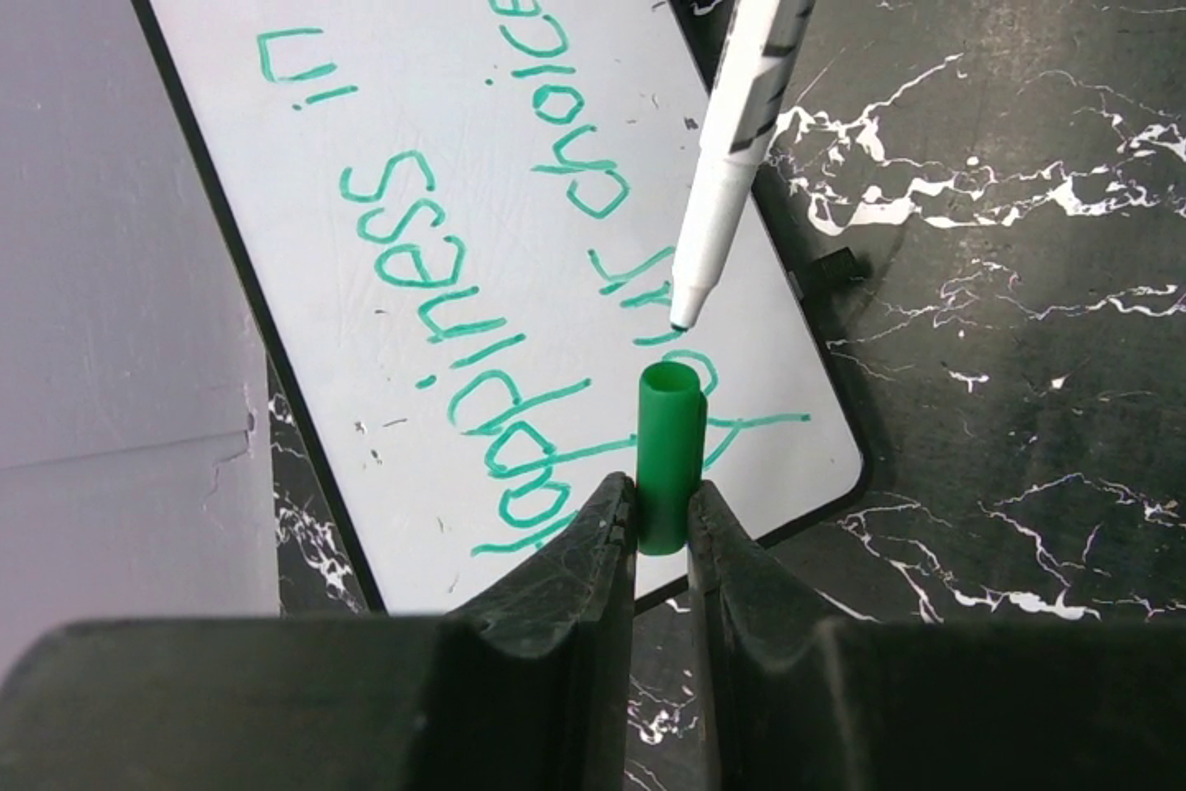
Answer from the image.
[request] How wide does the green marker at pixel (672, 407) measure? Use a full sentence.
[reply] The green marker at pixel (672, 407) is approximately 1.2 cm in width.
[request] closer to camera: the whiteboard at pixel (450, 149) or the green marker at pixel (672, 407)? Use a full sentence.
[reply] Of the whiteboard at pixel (450, 149) and the green marker at pixel (672, 407), the camera is closer to the green marker.
[request] If you stretched a string from the whiteboard at pixel (450, 149) straight to the white marker at pixel (712, 234), how long would it be? Use a full sentence.
[reply] The white marker at pixel (712, 234) lies at a distance from the whiteboard at pixel (450, 149) of about 20.6 cm.
